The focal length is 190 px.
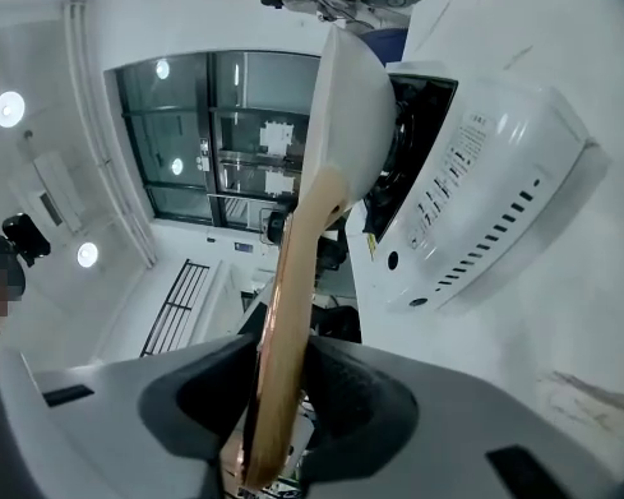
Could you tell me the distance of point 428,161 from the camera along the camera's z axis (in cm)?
18.0

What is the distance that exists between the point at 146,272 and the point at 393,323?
5.676 metres

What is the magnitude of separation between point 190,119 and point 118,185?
2109 millimetres

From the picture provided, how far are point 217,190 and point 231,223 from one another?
3.111ft

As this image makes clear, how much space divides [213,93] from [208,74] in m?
0.305

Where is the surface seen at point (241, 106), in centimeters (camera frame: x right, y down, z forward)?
(-101.1, -219.0, 237.3)

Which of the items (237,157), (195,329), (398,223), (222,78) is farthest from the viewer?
(195,329)

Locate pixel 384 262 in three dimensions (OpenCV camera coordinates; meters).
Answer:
(0.096, 0.017, 0.251)

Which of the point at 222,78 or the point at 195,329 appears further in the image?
the point at 195,329

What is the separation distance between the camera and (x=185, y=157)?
2.914 meters

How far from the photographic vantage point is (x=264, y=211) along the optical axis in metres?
3.591

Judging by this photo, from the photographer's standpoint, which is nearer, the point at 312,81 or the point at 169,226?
the point at 312,81

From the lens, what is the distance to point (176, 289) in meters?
3.936

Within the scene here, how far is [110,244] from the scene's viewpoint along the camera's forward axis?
3121 mm

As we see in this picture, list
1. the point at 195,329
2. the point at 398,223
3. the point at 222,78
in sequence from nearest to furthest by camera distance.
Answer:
the point at 398,223 < the point at 222,78 < the point at 195,329

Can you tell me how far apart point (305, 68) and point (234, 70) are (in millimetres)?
1029

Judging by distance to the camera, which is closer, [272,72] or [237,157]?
[272,72]

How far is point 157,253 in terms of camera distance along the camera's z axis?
433.6 centimetres

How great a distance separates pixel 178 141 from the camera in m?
2.653

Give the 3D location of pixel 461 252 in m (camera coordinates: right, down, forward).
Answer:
(0.135, 0.003, 0.155)

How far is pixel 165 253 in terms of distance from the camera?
434.0cm

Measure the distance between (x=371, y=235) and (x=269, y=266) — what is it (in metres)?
4.507

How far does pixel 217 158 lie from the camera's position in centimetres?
294.9
